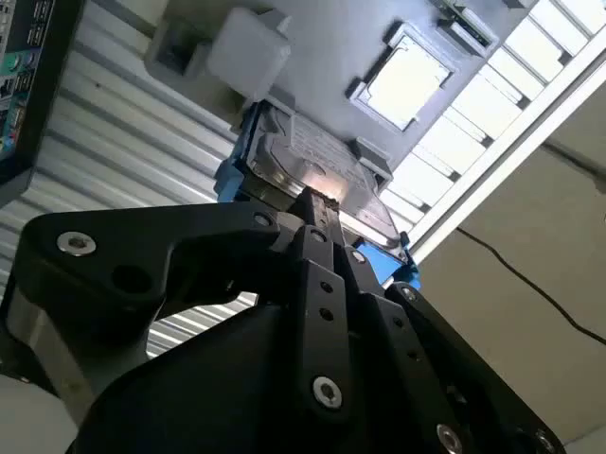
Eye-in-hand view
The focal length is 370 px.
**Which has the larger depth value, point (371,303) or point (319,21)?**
As for point (371,303) and point (319,21), the farther away is point (319,21).

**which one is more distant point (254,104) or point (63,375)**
Between point (254,104) and point (63,375), the object deeper in the scene is point (254,104).

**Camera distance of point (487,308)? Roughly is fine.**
Point (487,308) sits 143 centimeters from the camera.

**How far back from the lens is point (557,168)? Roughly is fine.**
Looking through the camera, point (557,168) is about 111 centimeters away.

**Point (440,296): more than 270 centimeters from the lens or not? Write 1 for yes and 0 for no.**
0

